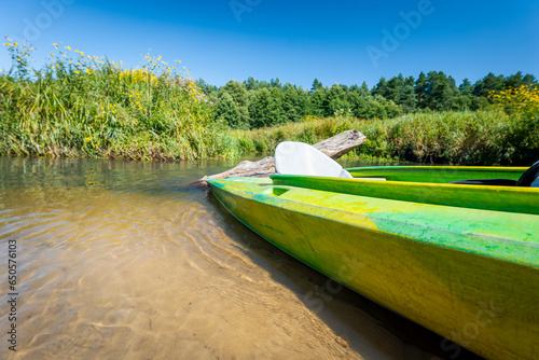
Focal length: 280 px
Side to side, the width of the white paddle blade is about 0.15 metres.
